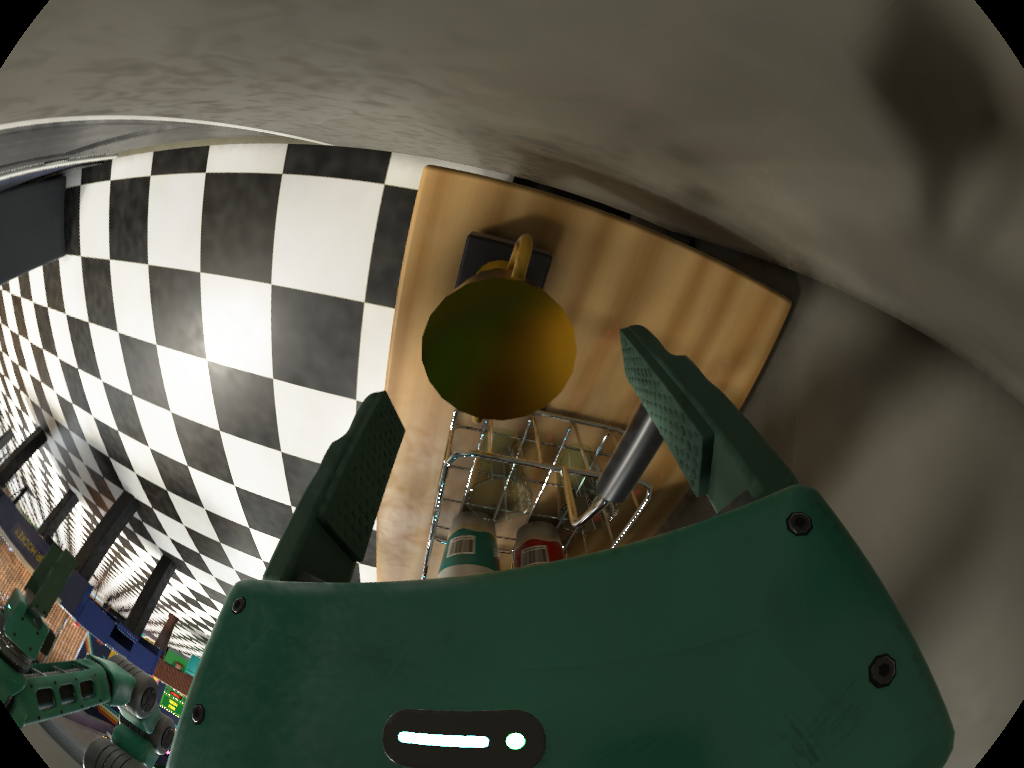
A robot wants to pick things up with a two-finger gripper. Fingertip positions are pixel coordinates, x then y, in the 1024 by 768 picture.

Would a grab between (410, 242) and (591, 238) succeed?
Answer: No

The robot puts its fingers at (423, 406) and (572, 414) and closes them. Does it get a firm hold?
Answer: No

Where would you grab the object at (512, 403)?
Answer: [[415, 331], [583, 333]]

